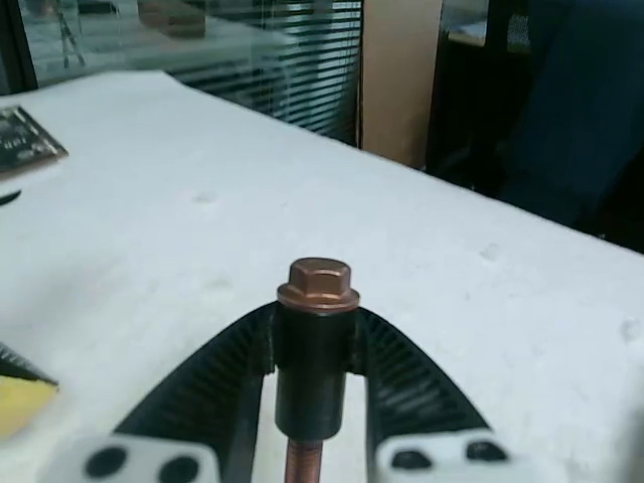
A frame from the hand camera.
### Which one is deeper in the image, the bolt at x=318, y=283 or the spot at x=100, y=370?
the spot at x=100, y=370

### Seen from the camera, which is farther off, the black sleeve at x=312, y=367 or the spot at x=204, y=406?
the black sleeve at x=312, y=367

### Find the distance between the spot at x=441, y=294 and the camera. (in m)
0.321 m

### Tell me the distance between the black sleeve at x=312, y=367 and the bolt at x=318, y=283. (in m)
0.023 m

